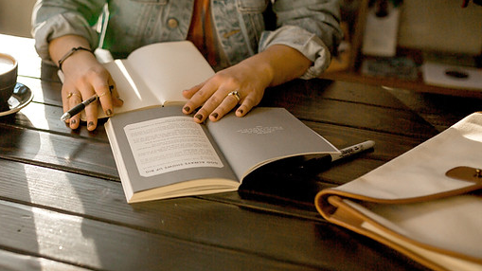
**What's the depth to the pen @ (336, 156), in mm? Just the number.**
1030

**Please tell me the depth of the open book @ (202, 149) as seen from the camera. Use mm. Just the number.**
1007

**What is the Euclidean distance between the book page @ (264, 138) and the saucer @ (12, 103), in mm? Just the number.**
378

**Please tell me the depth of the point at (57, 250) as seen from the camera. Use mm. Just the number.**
873

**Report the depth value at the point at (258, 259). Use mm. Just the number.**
874

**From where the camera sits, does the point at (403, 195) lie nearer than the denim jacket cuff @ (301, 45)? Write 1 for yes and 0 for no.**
1

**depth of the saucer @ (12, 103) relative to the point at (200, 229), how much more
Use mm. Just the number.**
225

